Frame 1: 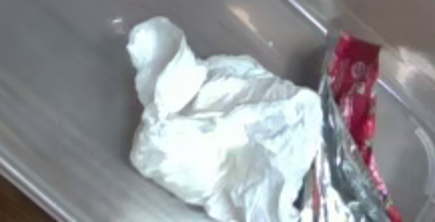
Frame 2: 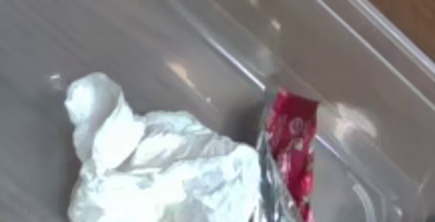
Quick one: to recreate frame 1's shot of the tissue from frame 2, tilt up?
no
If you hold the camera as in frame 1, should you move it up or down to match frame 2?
up
